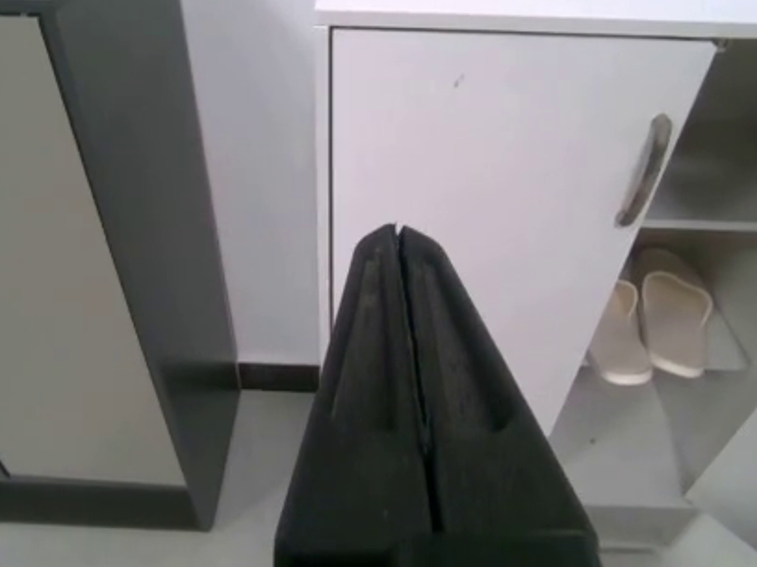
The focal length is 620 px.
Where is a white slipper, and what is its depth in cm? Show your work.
Position in the image: (678, 302)
Edges: (640, 317), (712, 308)
Size in pixels = √((712 − 640)² + (317 − 308)²) = 73 px
Actual size ≈ 9.0 cm
Distance from the camera = focal length × actual size ÷ size in pixels = 620 × 9.0 ÷ 73 = 76.4 cm
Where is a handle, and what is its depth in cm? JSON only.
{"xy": [661, 125], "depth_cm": 40.9}
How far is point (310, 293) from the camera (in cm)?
95.1
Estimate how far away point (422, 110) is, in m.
0.411
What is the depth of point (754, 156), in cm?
66.4
